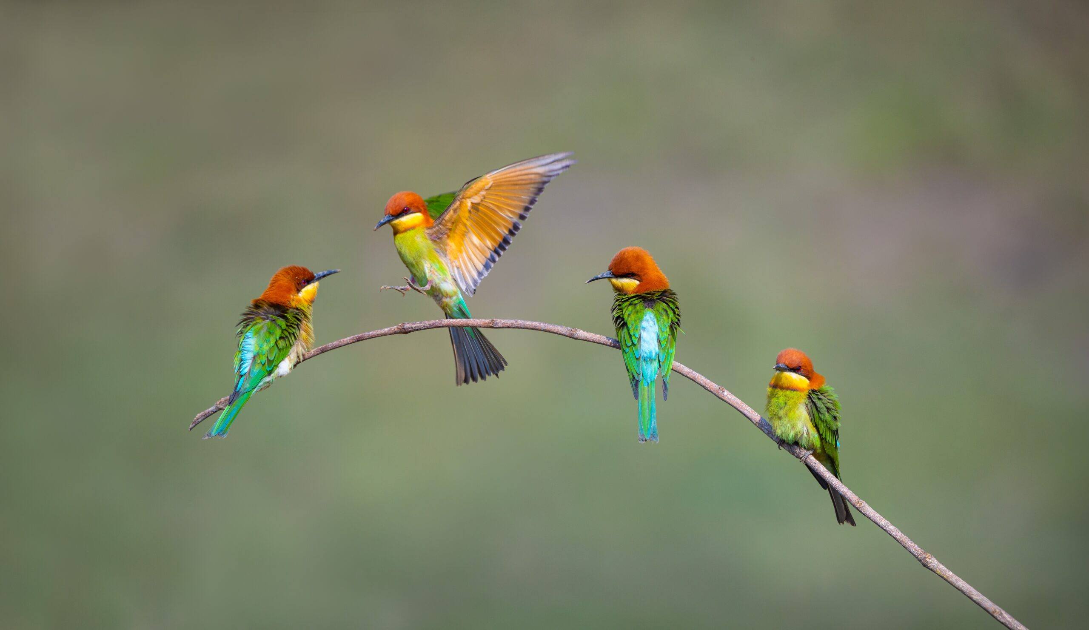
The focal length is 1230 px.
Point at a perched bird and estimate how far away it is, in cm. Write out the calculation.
Pixel: (466, 245)
Endpoints: (455, 382), (492, 171)
Size in the image = √((492 - 455)² + (382 - 171)²) = 214 px
Real size ≈ 19.0 cm
Depth = focal length × real size / size in the image = 1230 × 19.0 / 214 = 109.2 cm
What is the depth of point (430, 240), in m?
1.097
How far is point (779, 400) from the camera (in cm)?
95.9
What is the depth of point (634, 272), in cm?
98.7
